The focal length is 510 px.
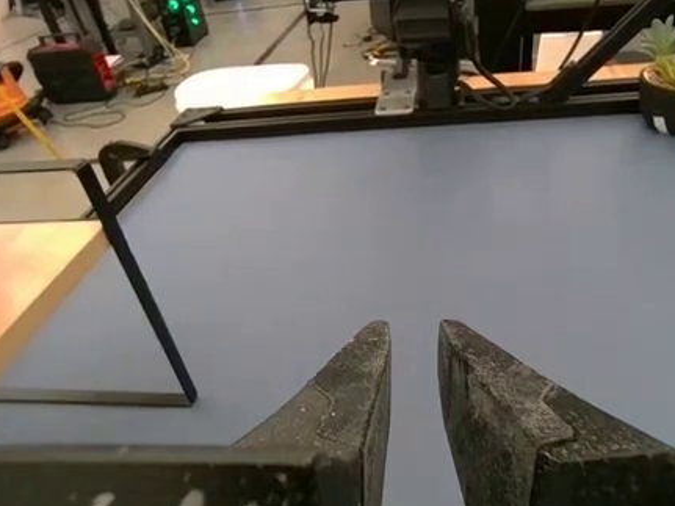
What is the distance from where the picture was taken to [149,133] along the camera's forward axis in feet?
11.22

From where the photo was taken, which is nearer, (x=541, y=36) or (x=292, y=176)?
(x=292, y=176)

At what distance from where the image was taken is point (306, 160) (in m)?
0.63

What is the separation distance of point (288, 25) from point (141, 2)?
138.2cm

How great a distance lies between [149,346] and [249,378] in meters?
0.10

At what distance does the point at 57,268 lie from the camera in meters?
0.25

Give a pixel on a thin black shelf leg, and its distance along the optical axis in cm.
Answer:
(141, 289), 29.9 cm

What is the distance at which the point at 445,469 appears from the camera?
0.28m

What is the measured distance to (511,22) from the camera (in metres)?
0.90

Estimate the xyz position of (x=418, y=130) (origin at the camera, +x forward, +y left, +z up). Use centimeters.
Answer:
(65.5, -10.7, 15.8)

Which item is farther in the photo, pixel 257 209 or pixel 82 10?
pixel 82 10

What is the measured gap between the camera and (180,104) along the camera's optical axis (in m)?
1.71

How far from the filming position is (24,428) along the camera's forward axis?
0.36 metres

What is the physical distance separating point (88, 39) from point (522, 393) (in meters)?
5.13

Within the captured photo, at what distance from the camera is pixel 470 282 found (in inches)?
15.98

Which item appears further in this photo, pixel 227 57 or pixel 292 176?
pixel 227 57

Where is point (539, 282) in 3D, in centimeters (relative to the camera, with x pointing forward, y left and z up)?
(39.2, -16.1, -2.4)

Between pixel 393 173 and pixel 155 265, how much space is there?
0.885 feet
